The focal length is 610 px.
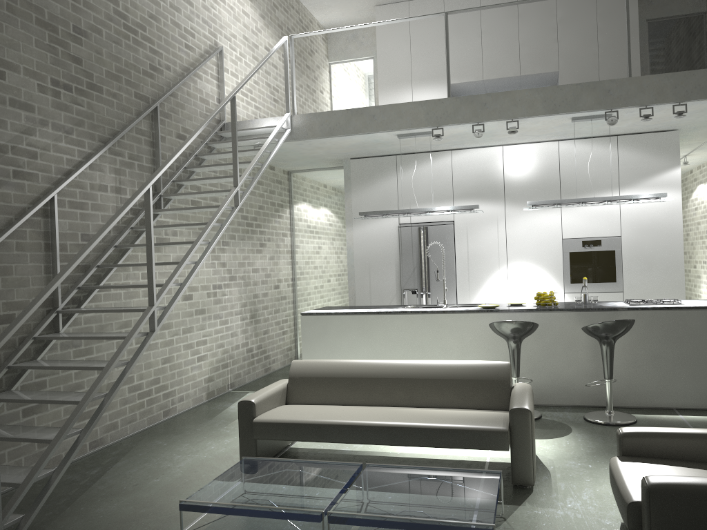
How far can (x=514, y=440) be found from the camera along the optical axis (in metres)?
3.96

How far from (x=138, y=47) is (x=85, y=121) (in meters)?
1.19

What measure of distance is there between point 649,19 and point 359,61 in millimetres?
5052

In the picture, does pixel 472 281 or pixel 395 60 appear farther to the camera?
pixel 395 60

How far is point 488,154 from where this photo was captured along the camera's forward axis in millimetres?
8121

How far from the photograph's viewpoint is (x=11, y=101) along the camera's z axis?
14.7ft

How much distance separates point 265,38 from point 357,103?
10.2ft

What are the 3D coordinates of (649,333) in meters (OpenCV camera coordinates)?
(2.84, 0.66, 5.87)

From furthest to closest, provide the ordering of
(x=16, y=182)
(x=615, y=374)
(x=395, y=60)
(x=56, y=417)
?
1. (x=395, y=60)
2. (x=615, y=374)
3. (x=56, y=417)
4. (x=16, y=182)

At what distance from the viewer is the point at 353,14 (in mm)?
11057

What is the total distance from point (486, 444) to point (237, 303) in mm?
4532

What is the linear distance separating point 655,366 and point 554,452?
1.84m

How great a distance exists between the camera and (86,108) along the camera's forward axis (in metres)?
5.24

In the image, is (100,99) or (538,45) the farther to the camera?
(538,45)

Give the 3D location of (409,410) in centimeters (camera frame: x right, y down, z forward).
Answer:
(41, 107, 449)

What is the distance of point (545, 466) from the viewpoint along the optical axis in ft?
14.4

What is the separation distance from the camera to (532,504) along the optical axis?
12.2 ft

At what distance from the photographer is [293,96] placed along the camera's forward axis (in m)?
7.27

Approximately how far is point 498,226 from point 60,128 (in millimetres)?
5352

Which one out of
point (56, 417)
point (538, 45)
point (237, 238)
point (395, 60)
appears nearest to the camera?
point (56, 417)

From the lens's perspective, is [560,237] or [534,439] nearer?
[534,439]

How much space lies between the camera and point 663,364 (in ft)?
19.1

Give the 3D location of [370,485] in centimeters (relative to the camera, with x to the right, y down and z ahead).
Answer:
(9, 124, 343)
